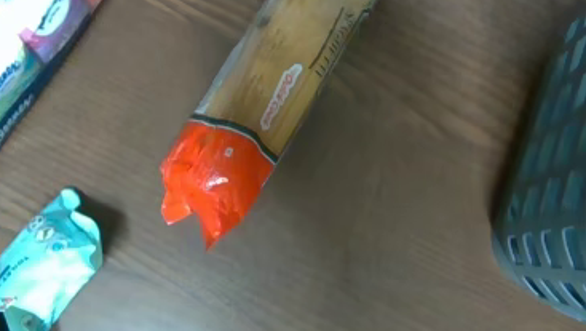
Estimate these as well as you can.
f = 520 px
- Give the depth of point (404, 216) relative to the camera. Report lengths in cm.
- approx. 38.1 centimetres
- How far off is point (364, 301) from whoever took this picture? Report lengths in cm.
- approx. 36.6 centimetres
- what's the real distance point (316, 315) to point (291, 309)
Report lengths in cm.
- approx. 1.8 centimetres
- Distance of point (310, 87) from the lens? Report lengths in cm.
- approx. 34.3 centimetres
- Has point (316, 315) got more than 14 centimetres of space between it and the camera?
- yep
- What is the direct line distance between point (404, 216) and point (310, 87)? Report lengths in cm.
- approx. 11.8 centimetres
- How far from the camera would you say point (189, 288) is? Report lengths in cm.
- approx. 35.1 centimetres
